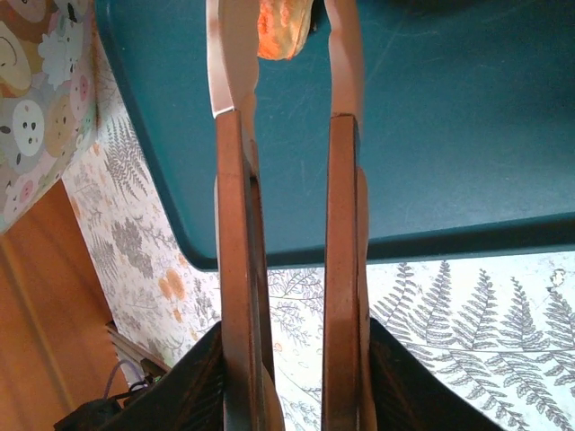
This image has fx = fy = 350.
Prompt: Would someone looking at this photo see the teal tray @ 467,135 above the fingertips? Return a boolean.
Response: True.

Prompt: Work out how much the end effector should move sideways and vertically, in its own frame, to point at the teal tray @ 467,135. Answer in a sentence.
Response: In the tool frame, pointing the fingers straight at the teal tray @ 467,135 calls for a shift of 69 mm right and 39 mm up.

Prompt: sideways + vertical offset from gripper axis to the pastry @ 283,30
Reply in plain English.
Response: 5 mm left and 77 mm up to line up with the pastry @ 283,30.

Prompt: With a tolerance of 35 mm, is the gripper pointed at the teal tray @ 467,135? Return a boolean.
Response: False

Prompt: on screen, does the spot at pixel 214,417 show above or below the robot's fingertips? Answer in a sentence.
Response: The spot at pixel 214,417 appears below the robot's fingertips in the camera image.

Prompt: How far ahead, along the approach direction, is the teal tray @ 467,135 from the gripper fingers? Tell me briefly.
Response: 67 mm more.

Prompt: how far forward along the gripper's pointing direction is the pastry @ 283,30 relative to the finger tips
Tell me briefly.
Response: Around 100 mm forward.

